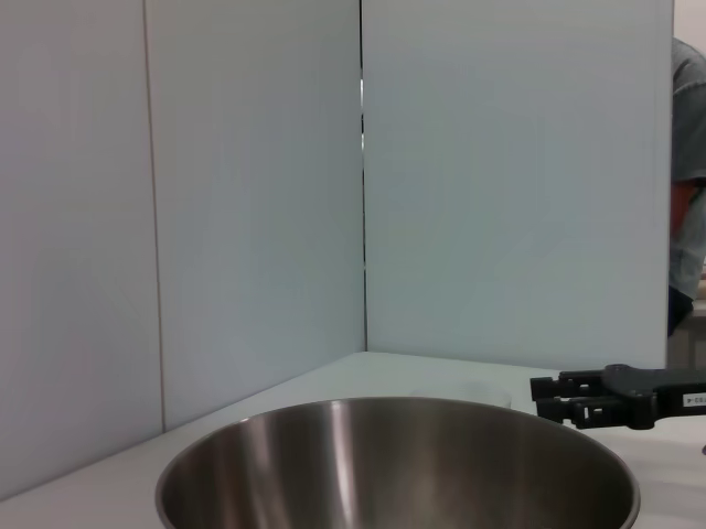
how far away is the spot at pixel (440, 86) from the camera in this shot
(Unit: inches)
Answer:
35 in
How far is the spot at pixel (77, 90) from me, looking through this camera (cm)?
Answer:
55 cm
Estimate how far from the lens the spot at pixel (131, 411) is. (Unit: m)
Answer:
0.61 m
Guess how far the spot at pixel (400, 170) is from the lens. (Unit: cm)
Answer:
92 cm
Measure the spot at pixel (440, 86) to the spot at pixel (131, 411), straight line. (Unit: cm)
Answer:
55 cm
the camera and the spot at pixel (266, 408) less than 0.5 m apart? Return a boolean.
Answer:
false
